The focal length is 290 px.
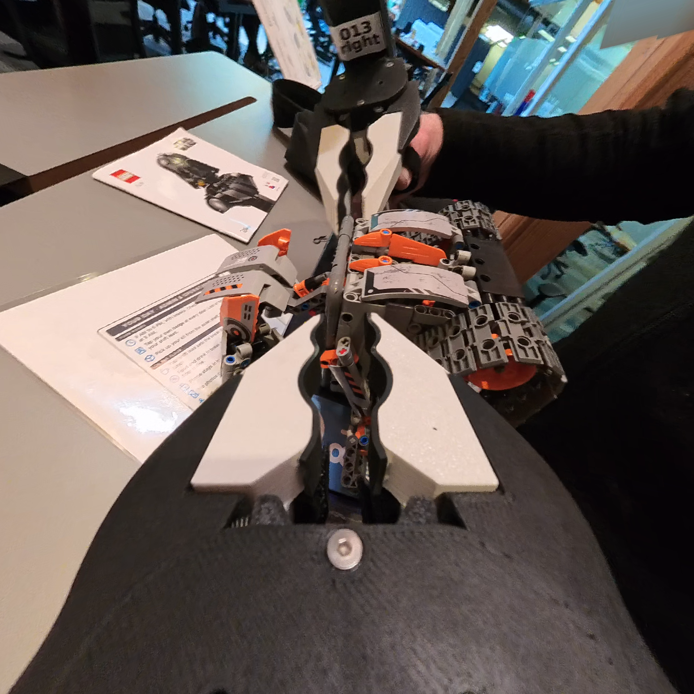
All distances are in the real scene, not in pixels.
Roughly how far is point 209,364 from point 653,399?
34.2 cm

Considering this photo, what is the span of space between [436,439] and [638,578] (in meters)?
0.255

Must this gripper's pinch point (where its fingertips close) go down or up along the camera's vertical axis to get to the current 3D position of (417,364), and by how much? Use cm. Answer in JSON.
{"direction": "down", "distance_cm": 2.1}

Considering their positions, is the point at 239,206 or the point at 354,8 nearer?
the point at 354,8

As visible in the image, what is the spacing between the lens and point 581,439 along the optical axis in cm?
25.3

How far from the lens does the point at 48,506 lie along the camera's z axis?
6.66 inches

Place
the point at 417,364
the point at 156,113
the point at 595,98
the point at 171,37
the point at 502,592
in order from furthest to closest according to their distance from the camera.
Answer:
the point at 171,37, the point at 595,98, the point at 156,113, the point at 417,364, the point at 502,592

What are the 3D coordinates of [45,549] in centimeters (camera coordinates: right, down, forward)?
(-16.5, 11.1, 15.9)

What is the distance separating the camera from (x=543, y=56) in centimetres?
428.2

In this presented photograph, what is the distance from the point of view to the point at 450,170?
33.3 centimetres

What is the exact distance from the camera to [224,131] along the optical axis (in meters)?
0.507

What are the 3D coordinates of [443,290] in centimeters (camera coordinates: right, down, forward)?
(4.6, -2.7, 13.9)

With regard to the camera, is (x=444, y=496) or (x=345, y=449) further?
(x=345, y=449)

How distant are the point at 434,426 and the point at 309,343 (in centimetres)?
5.5

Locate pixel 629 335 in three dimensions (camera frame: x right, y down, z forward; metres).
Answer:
(0.227, -0.009, 0.234)

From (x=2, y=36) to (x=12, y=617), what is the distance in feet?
11.862

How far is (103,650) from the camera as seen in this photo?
39 mm

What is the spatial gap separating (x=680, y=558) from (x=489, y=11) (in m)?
5.622

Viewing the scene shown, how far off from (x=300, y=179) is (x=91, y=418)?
481 mm

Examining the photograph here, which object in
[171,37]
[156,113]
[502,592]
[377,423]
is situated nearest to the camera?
[502,592]

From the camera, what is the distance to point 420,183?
1.120 feet

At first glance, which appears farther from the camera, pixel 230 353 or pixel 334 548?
pixel 230 353

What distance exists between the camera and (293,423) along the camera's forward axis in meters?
0.077

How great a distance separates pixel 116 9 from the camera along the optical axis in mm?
1355

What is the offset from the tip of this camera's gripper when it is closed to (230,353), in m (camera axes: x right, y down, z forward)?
(-0.077, 0.020, 0.041)

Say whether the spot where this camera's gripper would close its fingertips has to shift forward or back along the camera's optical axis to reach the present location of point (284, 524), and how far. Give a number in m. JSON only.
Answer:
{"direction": "back", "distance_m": 0.096}

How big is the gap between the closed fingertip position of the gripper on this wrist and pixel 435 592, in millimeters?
120
